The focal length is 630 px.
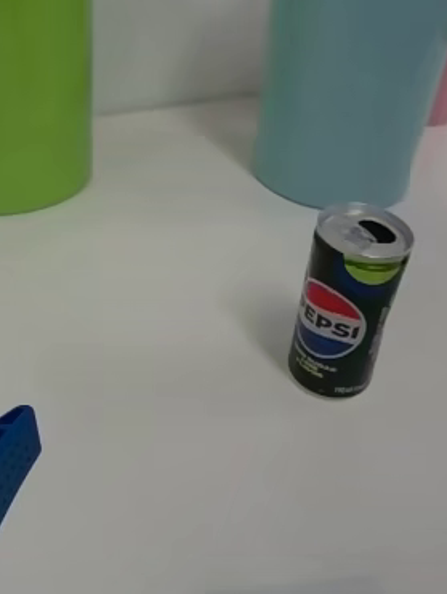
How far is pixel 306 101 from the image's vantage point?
0.489 m

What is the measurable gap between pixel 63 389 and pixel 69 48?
9.63 inches

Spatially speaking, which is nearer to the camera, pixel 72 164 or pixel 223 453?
pixel 223 453

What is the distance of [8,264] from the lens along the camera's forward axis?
1.463 ft

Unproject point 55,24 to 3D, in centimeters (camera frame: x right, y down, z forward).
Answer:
(-11.5, -18.6, 42.5)

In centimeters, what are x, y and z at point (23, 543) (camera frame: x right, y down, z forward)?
(-8.6, 10.6, 29.0)

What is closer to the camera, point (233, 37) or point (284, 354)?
point (284, 354)

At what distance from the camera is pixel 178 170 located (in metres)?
0.575

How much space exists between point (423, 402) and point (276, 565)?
0.453 ft

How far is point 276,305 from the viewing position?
436 millimetres

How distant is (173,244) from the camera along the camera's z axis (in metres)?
0.483

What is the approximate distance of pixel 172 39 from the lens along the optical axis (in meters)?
0.640

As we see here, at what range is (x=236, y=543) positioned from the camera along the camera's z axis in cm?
29.4

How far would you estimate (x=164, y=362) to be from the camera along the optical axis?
1.258 feet

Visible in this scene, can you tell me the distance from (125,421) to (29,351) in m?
0.080

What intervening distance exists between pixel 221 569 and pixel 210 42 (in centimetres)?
54.8

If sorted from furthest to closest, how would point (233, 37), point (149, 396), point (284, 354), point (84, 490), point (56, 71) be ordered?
point (233, 37), point (56, 71), point (284, 354), point (149, 396), point (84, 490)

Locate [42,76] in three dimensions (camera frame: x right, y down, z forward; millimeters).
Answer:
(-126, -155, 439)

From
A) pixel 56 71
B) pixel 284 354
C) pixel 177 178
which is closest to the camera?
pixel 284 354

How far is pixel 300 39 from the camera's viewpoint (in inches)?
18.26

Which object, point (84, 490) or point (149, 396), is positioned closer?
point (84, 490)

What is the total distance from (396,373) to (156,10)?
0.439 m

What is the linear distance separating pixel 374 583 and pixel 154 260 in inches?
10.48
